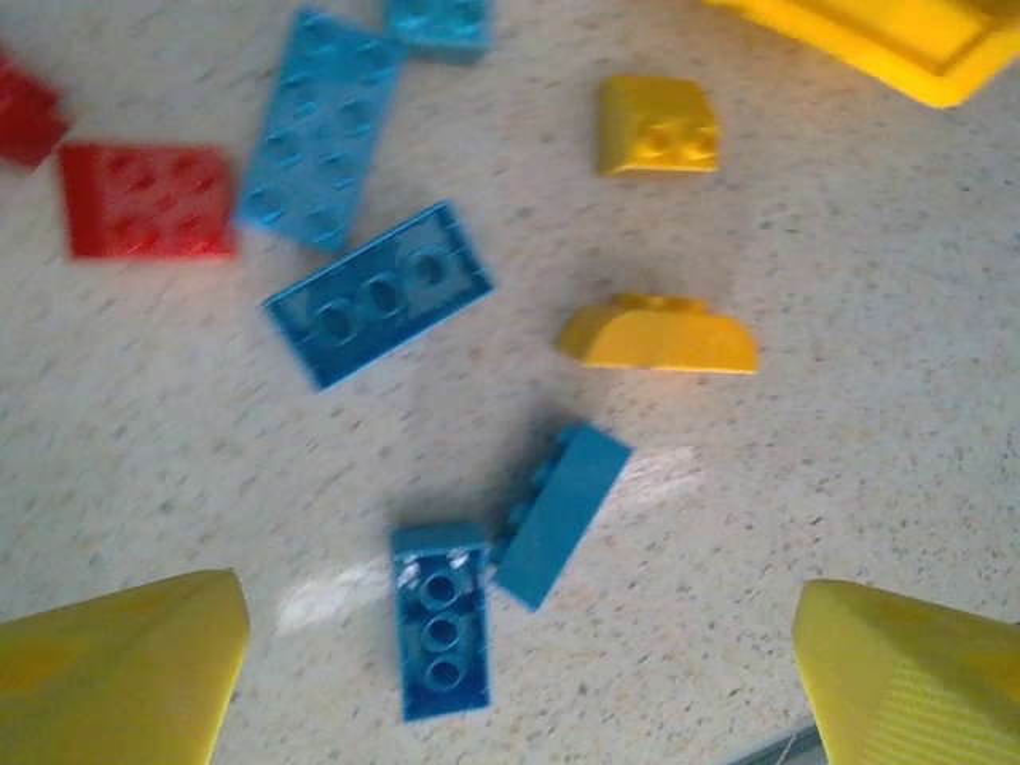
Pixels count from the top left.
the blue brick near [411, 278]_width: 3.2 centimetres
the blue lego near [539, 537] actual length: 6.1 centimetres
grip width for the blue lego near [539, 537]: 2.0 centimetres
point-to-point distance the blue lego near [539, 537]–the yellow container near [933, 48]: 20.5 centimetres
length (the blue brick near [411, 278]): 6.2 centimetres
the blue brick near [411, 278] camera depth: 19.1 centimetres
